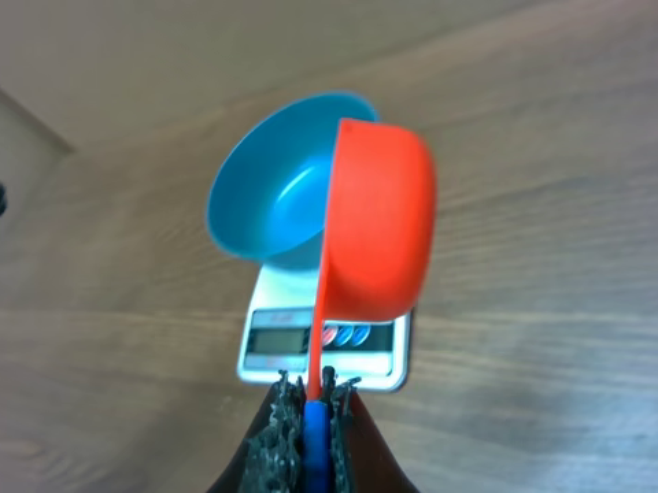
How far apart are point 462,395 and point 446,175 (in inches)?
7.96

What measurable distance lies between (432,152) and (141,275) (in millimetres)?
389

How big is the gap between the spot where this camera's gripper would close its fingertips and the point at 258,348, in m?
0.31

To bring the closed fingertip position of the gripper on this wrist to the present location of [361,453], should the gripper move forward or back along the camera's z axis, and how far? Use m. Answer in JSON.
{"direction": "back", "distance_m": 0.032}

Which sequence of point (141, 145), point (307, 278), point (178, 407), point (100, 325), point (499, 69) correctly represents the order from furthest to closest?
point (141, 145) > point (100, 325) > point (499, 69) > point (178, 407) > point (307, 278)

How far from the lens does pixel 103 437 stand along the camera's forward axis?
1.473 ft

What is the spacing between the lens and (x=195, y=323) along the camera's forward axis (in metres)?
0.47

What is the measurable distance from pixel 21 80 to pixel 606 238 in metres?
0.94

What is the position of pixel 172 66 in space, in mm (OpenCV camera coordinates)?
(-244, -280, 684)

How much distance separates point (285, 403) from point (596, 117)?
40.0 cm

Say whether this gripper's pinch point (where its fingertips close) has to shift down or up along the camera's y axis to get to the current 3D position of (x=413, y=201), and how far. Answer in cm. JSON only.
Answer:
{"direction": "up", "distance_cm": 4.6}

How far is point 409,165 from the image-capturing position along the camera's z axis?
11.7cm

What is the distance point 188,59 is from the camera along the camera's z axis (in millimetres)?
666

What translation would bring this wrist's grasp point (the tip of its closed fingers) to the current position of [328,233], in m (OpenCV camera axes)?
(0.001, -0.038, 0.018)

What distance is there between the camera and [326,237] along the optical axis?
113 mm

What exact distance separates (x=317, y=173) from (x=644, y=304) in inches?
11.33

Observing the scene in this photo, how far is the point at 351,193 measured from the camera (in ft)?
0.37

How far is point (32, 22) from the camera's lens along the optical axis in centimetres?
67.5

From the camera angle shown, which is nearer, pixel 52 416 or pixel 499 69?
pixel 499 69

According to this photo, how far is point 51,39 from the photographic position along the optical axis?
692mm

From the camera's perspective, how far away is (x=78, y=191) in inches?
32.27

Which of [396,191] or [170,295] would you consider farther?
[170,295]

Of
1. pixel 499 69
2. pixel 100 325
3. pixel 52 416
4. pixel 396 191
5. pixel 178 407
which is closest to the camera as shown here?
pixel 396 191

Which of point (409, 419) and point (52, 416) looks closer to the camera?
point (409, 419)

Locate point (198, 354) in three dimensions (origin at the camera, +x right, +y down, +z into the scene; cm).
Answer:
(-13.2, 10.8, 44.7)

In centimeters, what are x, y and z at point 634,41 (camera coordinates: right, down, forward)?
(27.4, -18.4, 39.6)

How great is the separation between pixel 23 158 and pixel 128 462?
2.492ft
